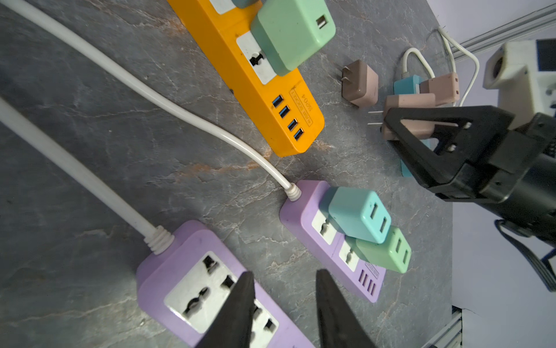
Where along the depth axis is the blue strip at (404, 85), counting from the camera? Use m.

0.330

Where along the depth axis is the point at (184, 132), counting from the camera? Use m.

0.144

Where along the depth axis is the point at (84, 49), counting from the camera? Use m.

0.109

Where along the depth axis is the point at (219, 193), counting from the camera? Use m.

0.158

Where along the depth axis is the point at (148, 277), counting from the camera? Use m.

0.104

Where along the depth axis is the point at (389, 191), counting from the camera? Use m.

0.322

Report the point-to-point distance between the blue strip at (404, 85) and the point at (135, 89). Use m.

0.376

